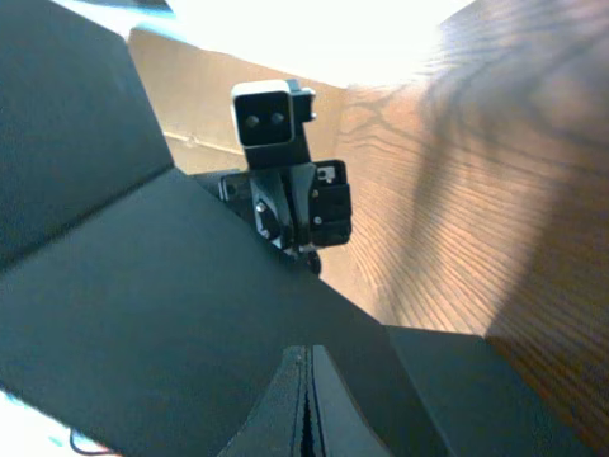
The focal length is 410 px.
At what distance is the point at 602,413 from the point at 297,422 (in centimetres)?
21.2

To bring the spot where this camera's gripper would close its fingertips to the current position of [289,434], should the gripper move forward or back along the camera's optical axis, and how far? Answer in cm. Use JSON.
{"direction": "back", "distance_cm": 3.3}

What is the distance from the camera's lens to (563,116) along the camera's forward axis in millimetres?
256

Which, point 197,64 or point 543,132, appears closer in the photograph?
point 543,132

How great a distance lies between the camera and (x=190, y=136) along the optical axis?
0.98m

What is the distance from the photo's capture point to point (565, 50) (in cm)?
26.3

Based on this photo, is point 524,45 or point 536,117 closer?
point 536,117

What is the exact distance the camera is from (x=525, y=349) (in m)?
0.26

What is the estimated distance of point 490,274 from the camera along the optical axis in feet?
1.02

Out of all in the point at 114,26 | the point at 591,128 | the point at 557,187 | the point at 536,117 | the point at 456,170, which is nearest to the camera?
the point at 591,128

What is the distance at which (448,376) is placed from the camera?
9.85 inches

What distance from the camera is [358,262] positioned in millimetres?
676

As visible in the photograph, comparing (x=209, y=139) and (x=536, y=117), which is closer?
(x=536, y=117)

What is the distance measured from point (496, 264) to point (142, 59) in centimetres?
90.2

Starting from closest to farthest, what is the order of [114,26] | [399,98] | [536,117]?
[536,117] < [399,98] < [114,26]

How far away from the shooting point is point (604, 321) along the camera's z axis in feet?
0.69

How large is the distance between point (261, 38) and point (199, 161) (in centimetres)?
34.8

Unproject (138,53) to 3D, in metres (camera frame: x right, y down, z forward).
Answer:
(-0.375, -0.395, 0.924)

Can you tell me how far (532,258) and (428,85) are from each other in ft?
0.93

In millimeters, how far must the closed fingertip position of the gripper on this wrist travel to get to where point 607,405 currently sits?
191

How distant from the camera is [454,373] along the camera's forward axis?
25.4 cm

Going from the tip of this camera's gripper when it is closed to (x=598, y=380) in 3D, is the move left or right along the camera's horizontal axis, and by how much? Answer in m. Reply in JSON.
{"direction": "right", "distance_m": 0.150}

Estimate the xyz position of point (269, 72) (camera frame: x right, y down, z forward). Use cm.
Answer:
(-8.2, -36.3, 95.9)

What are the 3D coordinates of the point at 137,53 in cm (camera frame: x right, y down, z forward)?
(-37.8, -39.5, 92.5)

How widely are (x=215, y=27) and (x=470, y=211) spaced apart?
60.3 centimetres

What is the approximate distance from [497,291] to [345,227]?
12.2cm

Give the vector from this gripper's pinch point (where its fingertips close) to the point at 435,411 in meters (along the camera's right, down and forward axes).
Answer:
(0.069, 0.062, 0.120)
